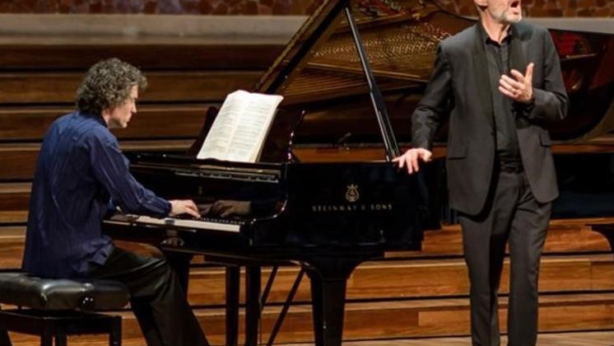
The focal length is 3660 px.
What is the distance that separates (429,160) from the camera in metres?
11.4

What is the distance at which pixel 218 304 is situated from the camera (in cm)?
1390

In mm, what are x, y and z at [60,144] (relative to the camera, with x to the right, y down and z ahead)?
(-760, -88, 11262)

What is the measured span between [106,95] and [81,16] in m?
9.17

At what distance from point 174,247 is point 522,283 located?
108cm

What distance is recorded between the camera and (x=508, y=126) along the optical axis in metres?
11.2

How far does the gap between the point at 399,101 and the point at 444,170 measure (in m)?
1.07

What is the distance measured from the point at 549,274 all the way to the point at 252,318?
120 inches

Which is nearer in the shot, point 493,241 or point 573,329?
point 493,241

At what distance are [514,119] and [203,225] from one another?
39.4 inches

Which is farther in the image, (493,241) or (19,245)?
(19,245)

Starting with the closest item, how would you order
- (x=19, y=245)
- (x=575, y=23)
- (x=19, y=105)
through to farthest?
(x=19, y=245), (x=19, y=105), (x=575, y=23)

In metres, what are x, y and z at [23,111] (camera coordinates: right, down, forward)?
(-1.23, -0.27, 15.83)

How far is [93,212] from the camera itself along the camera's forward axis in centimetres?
1125

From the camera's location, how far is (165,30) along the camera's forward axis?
20476 millimetres

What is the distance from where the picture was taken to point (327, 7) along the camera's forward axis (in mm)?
11566

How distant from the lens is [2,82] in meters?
16.2

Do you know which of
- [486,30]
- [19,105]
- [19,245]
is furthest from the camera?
[19,105]

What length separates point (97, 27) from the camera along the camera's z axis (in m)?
20.3

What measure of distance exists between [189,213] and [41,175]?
0.50 meters

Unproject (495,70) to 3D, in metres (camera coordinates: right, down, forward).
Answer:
(0.57, -0.31, 11.17)

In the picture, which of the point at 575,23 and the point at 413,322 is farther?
the point at 575,23

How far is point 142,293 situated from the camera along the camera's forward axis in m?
11.3
